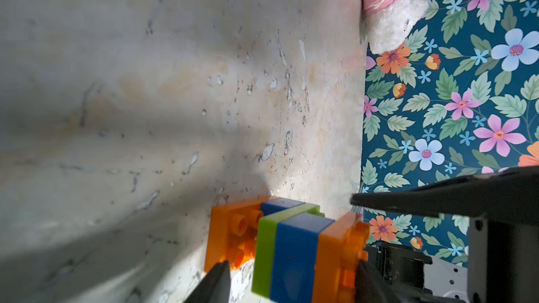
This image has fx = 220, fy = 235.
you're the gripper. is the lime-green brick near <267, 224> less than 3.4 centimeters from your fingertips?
Yep.

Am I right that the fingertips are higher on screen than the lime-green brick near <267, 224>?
Nope.

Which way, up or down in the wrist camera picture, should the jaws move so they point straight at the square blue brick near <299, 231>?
Up.

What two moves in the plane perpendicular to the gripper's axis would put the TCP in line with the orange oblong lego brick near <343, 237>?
Right by 2.0 centimeters and up by 1.4 centimeters.

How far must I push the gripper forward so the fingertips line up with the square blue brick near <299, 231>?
Approximately 0.7 centimeters.

